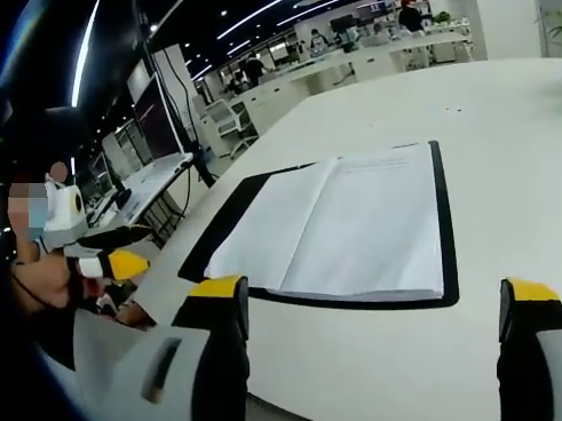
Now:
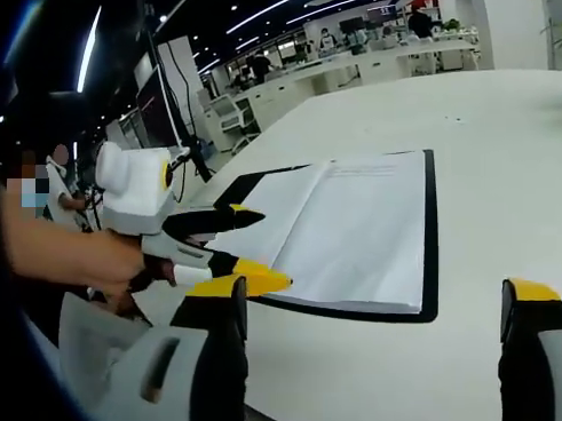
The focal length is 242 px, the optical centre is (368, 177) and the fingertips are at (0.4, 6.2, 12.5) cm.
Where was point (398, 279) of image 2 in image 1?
[421, 266]
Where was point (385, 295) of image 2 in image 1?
[408, 283]
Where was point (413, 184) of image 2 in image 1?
[423, 175]
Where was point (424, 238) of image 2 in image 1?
[438, 226]
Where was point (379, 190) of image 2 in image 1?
[390, 183]
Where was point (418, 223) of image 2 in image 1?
[431, 212]
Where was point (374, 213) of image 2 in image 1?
[388, 205]
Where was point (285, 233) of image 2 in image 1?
[299, 231]
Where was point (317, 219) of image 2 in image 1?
[331, 214]
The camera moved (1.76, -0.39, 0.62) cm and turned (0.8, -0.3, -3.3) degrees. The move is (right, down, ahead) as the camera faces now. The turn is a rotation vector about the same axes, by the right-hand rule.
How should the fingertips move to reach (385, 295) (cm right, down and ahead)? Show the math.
Match in image 1: (408, 283)
Lens distortion: too large to triangulate
Depth ≈ 20.9 cm
Right of the camera ≈ 1.5 cm
Down from the camera ≈ 11.2 cm
From the fingertips = (right, down, depth) − fingertips = (1.5, 11.2, 20.9) − (0.4, 6.2, 12.5) = (1.1, 5.0, 8.4) cm
Between the fingers? no
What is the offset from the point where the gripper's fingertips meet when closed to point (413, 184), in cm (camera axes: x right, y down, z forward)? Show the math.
Match in image 1: (423, 175)
Lens distortion: small
With the camera's turn undone = (423, 175) rotated by (-0.8, 0.3, 3.3) degrees = (424, 182)
Shift in x = 424 − 413 = 11 px
Pixels from centre = 424 − 368 = 56 px
Depth = (focal length × move right − pixels from centre × move ahead) / shift = (242 × 1.76 − 56 × 0.62) / 11 = (425.92 − 34.72) / 11 = 391.2 / 11 = 35.6 cm
Right of the camera = (x − centre x) × depth / focal length = (413 − 368) × 35.6 / 242 = 6.6 cm
Down from the camera = (y − centre y) × depth / focal length = (184 − 177) × 35.6 / 242 = 1.0 cm
From the fingertips = (right, down, depth) − fingertips = (6.6, 1.0, 35.6) − (0.4, 6.2, 12.5) = (6.2, -5.2, 23.1) cm
Between the fingers? no
